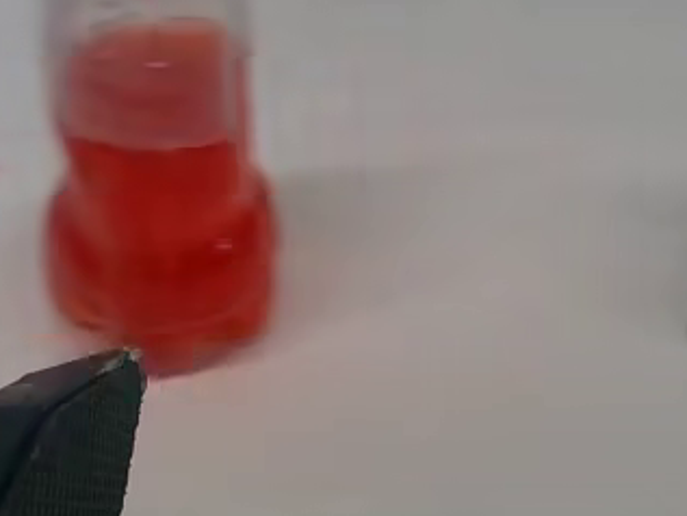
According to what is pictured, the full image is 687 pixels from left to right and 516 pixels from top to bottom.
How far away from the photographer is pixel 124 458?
9.5 centimetres

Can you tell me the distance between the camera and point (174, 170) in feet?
0.59

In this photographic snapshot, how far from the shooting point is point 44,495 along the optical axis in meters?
0.07

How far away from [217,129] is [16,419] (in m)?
0.12

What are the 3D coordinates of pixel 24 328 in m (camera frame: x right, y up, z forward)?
(-0.083, -0.019, 0.225)

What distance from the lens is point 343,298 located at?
243 millimetres

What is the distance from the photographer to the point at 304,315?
23.7cm

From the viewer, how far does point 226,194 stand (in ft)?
0.64

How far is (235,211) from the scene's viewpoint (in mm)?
200

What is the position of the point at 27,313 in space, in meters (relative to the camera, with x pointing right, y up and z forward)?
(-0.084, -0.015, 0.229)

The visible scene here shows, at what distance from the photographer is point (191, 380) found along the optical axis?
0.22m

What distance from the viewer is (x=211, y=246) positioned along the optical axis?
197 millimetres

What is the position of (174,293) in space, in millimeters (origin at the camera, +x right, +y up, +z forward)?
(-39, -8, 197)
